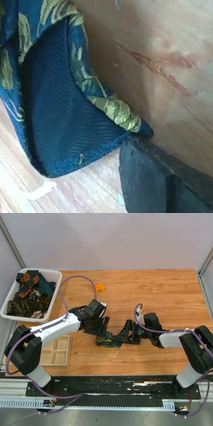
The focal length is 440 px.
Q: Work out how far the surface at (105,201) is from the camera's viewpoint. (Unit: centimetres) Just the number.
A: 17.4
Q: camera distance: the surface at (166,24) less than the surface at (45,168)? Reply YES or NO.
A: YES.
Q: Distance between the surface at (105,201) and the surface at (67,115) please
(Unit: centimetres) Just the number.
A: 4.1
Q: Find the depth of the surface at (56,107). (Unit: centimetres) Just the number.
A: 15.5
